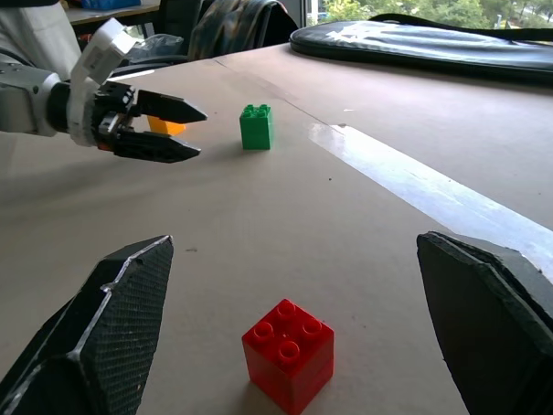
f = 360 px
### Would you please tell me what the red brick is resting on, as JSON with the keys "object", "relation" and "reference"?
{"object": "red brick", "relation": "on", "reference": "table"}

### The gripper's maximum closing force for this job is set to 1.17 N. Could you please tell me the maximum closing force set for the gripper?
The maximum closing force is set to 1.17 N.

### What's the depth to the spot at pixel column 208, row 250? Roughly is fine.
around 265mm

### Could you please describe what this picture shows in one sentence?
The picture shows a light-coloured tabletop with red, green and orange toy bricks on it, two dark gripper fingers in the foreground, and another robot gripper reaching in from the left.

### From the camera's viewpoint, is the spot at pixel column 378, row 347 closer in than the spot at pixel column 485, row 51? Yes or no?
yes

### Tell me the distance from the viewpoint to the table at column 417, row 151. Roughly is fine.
around 355mm

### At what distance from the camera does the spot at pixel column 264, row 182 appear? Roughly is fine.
around 337mm

